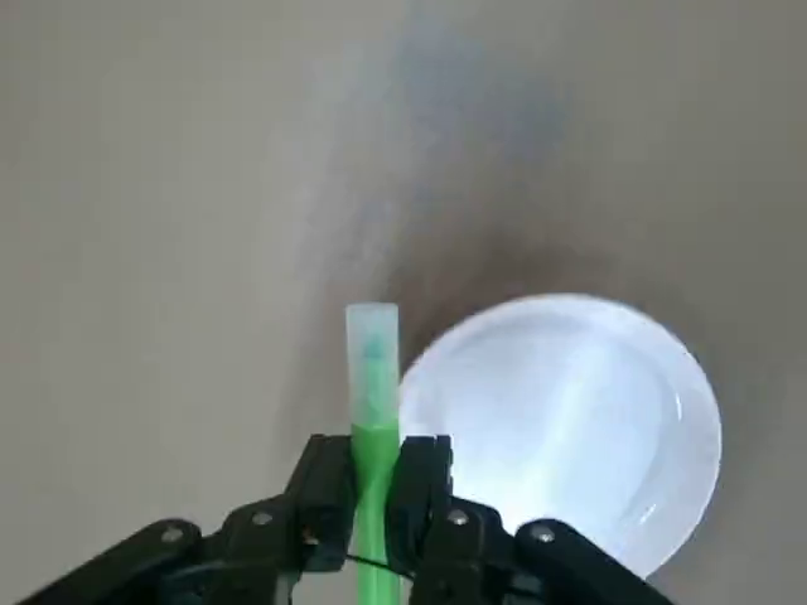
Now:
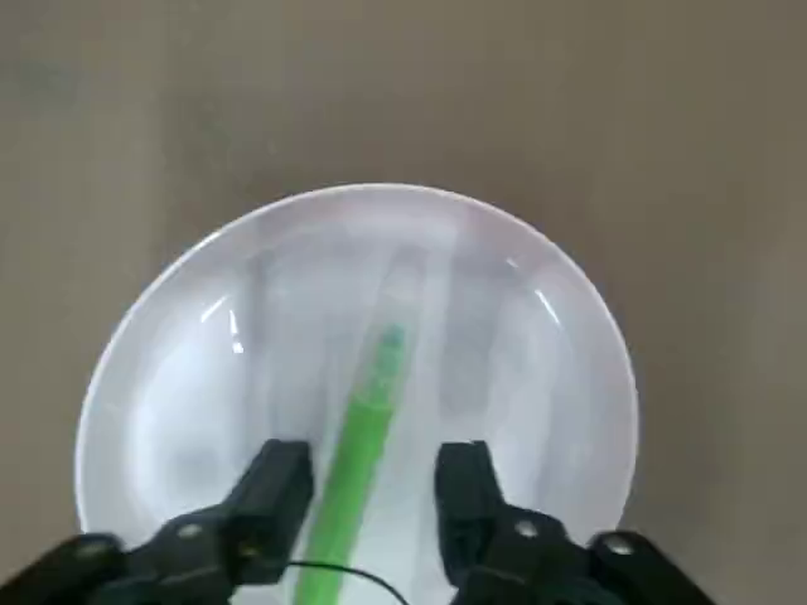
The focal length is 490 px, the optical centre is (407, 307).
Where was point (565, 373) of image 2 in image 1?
[674, 435]
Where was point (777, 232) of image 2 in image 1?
out of view
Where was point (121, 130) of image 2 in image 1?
[447, 233]
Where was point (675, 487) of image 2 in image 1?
[731, 532]
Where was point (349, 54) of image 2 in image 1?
[589, 211]
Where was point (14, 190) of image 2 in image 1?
[381, 255]
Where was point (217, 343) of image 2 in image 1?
[466, 365]
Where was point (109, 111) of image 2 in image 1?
[443, 221]
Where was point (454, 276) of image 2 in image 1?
[618, 357]
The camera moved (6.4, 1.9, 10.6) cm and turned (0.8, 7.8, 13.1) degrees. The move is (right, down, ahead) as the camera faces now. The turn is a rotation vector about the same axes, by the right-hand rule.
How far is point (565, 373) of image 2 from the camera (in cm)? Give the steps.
Match in image 1: (674, 435)
Lens distortion: small
Corrected for the turn = (674, 435) rotated by (-0.8, -7.8, -13.1) degrees = (615, 381)
Parallax in x = 615 - 565 = 50 px
Pixels from centre = 615 - 407 = 208 px
Depth = (focal length × move right - pixels from centre × move ahead) / parallax = (490 × 6.4 - 208 × 10.6) / 50 = (3136 - 2204.8) / 50 = 931.2 / 50 = 18.6 cm
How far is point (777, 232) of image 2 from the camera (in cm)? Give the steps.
Match in image 1: out of view, so can't triangulate
Depth by eye ≈ 19.5 cm
